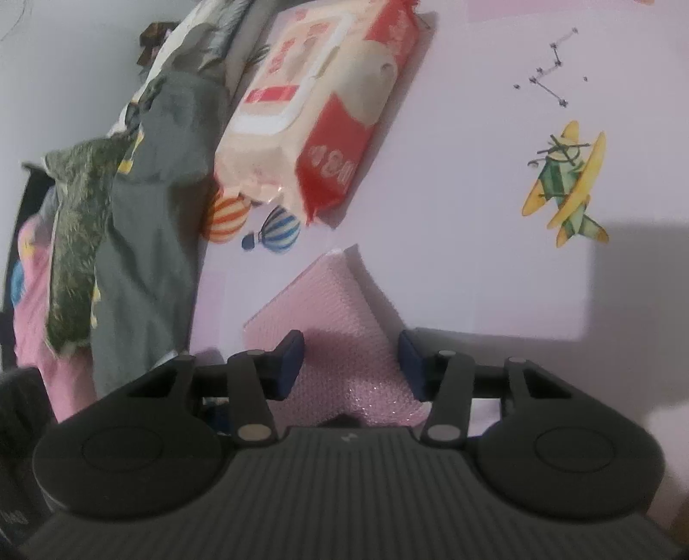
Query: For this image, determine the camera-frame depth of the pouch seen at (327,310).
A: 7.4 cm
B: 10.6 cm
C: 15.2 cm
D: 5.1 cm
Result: C: 15.2 cm
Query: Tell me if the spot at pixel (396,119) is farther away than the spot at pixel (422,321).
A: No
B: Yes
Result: B: Yes
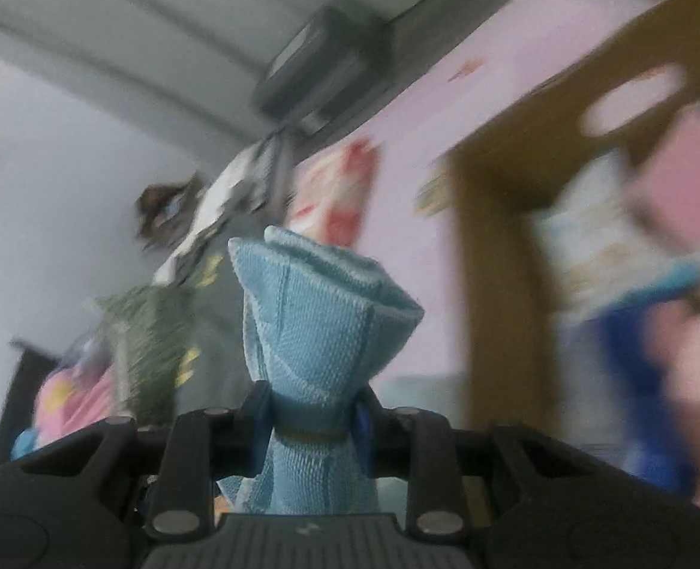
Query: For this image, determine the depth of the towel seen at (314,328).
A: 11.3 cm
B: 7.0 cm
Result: A: 11.3 cm
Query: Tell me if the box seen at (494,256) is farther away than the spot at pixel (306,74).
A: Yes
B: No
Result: B: No
